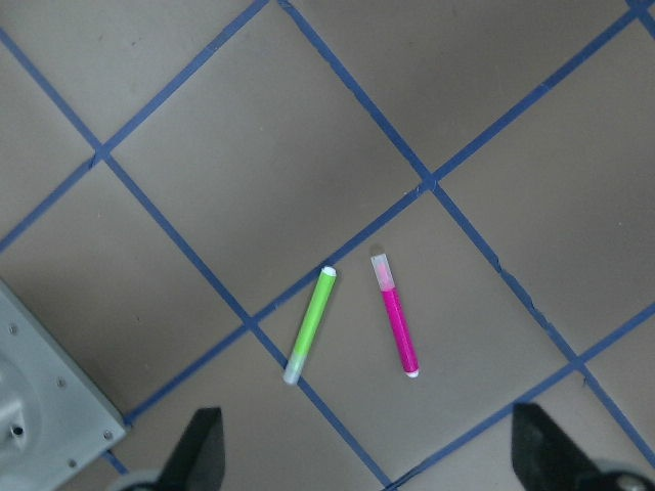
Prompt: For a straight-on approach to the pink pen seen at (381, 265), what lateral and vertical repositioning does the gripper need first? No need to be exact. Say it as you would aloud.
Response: right four centimetres / up zero centimetres

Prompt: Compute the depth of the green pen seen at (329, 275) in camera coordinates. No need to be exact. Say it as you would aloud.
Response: forty-eight centimetres

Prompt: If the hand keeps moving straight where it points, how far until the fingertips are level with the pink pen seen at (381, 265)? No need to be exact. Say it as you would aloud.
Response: thirty-two centimetres

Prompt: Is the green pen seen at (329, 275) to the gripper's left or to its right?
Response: left

